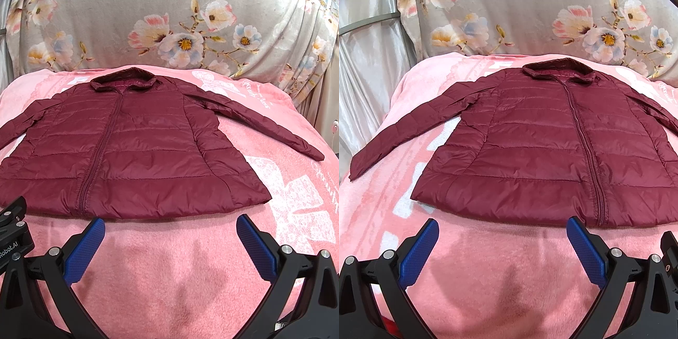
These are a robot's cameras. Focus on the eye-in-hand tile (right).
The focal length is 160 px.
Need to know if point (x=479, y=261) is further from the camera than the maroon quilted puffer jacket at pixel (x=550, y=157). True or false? False
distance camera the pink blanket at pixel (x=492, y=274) I'd estimate 15.9 cm.
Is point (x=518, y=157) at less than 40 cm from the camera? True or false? True
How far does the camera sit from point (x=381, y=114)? That's 46.8 cm.
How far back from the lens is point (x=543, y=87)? Looks like 40.4 cm.
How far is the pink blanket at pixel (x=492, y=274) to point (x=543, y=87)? My estimate is 44.5 cm.
